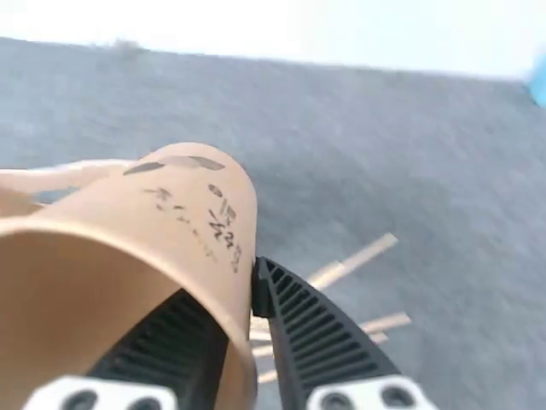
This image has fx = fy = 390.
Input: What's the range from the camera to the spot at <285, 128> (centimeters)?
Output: 42.5cm
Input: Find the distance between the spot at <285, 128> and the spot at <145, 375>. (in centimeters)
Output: 36.5cm
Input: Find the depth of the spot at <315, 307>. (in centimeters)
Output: 10.1cm
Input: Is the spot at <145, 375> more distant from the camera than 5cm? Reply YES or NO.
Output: YES
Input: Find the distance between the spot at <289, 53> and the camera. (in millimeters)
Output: 452mm
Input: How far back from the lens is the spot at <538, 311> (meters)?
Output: 0.354m
